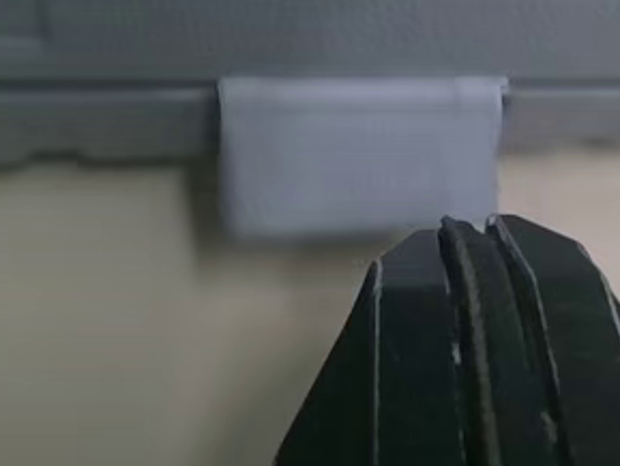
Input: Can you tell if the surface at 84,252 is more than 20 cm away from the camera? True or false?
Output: False.
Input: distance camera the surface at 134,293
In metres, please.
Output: 0.12 m.
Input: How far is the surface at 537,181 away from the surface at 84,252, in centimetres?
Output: 7 cm.
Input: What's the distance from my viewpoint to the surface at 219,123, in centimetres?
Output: 11 cm.
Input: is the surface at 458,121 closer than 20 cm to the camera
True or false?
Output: True.
